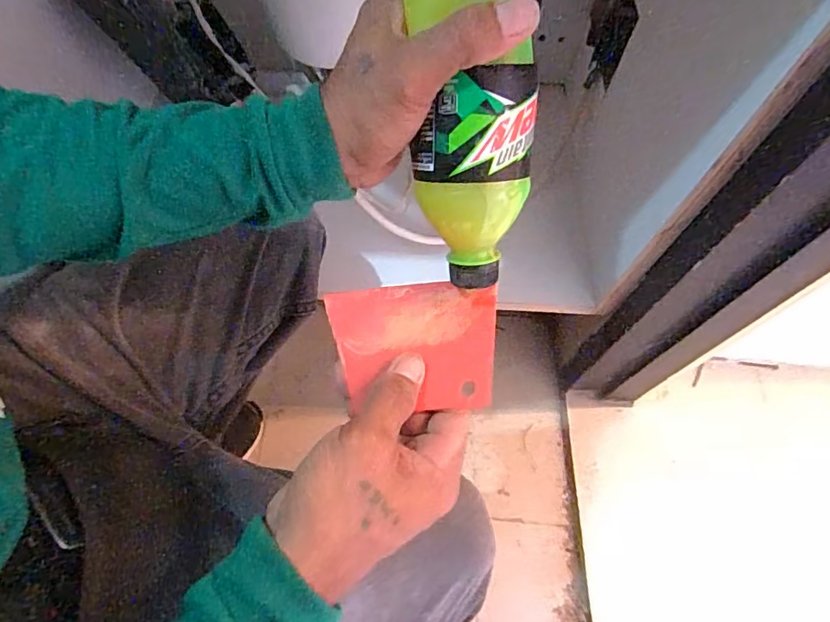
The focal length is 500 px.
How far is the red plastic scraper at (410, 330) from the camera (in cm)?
31.7
